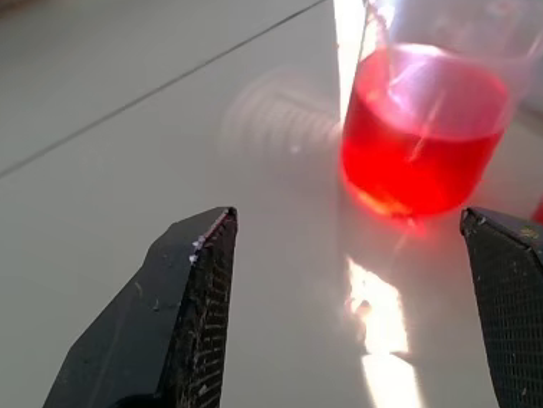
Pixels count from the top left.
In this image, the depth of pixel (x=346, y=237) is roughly 30 cm.
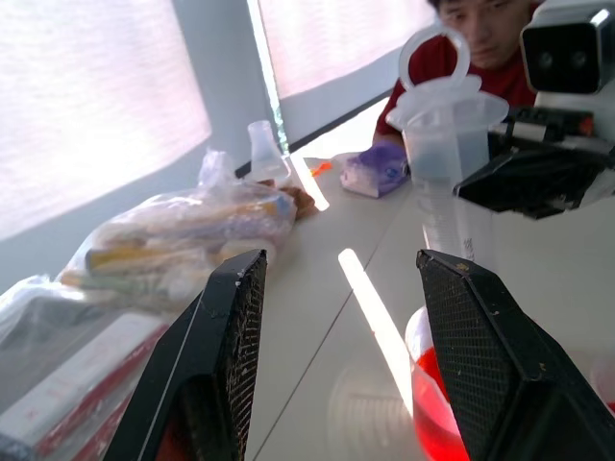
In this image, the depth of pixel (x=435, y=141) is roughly 18 cm.
